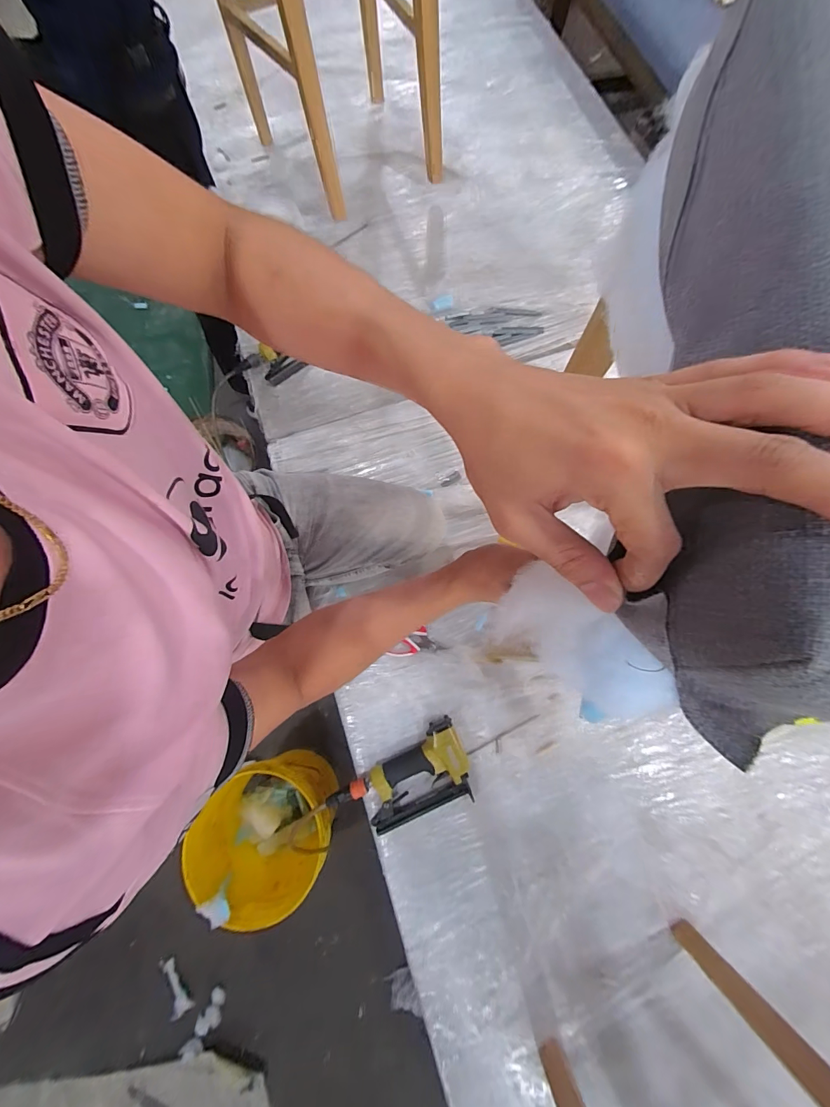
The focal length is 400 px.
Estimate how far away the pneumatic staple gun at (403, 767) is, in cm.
70.4
